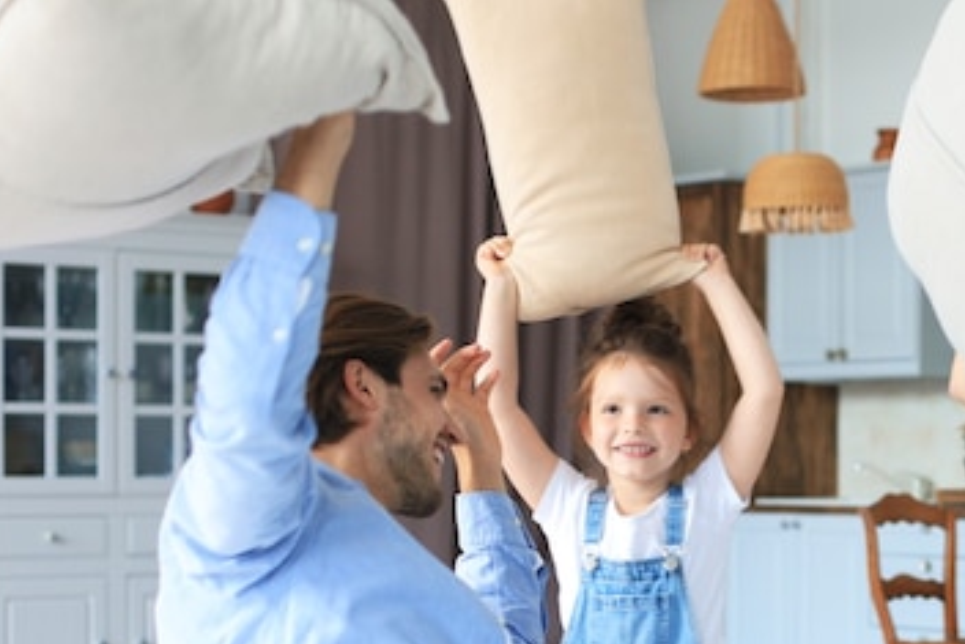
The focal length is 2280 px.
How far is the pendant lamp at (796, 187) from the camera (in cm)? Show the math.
Opposite edges: (742, 192), (849, 192)
Actual size ≈ 30.7 cm
Apparent size = 849 − 742 = 107 px
Depth = focal length × actual size ÷ apparent size = 2280 × 30.7 ÷ 107 = 654.2 cm
